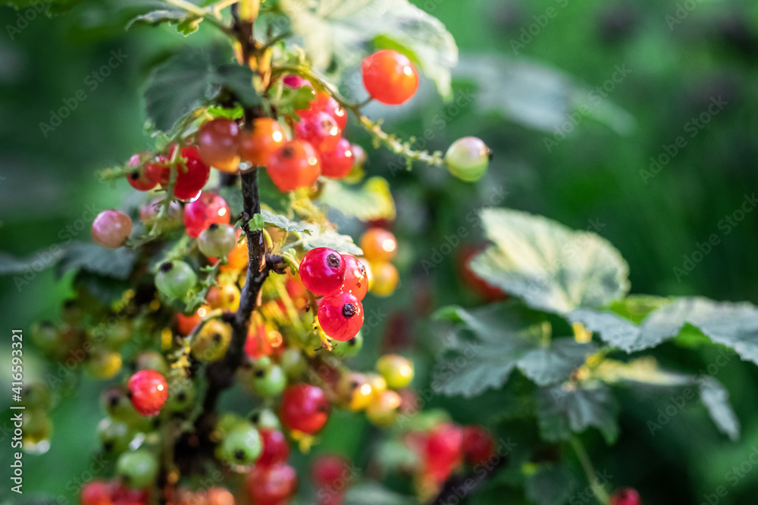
Query: The green unripe berry @ <468, 158>: less than 28 centimetres from camera?
Result: Yes
Query: Guess how far the glossy red fruit @ <389, 76> is from the lens. Roughly is fine. Write numbers in words.
Result: Sixteen centimetres
Query: I need the depth offset of the green leaf @ <549, 262> relative to the pink berry @ <341, 316>, please. Roughly is fine. Write numbers in words.
Result: Seven centimetres
Query: How far does the spot at pixel <470, 156> lie from the point of view of this shot? Roughly is fine. Write numbers in words.
Result: Sixteen centimetres
Query: I want to know how far the spot at pixel <708, 433> is from the camera. Roughly is fine. Write numbers in words.
Result: Twenty-eight centimetres
Query: From the camera's point of view, which is nearer: the spot at pixel <167, 434> or the spot at pixel <499, 127>?
Result: The spot at pixel <167, 434>
Query: distance from the pink berry @ <341, 316> to the spot at pixel <708, 433>? Roughly is fine. Write numbers in words.
Result: Eighteen centimetres
Query: Estimate the real-world distance between the green leaf @ <549, 262> and the glossy red fruit @ <389, 76>. Roughly is fine. Write numbers in words.
Result: Eight centimetres
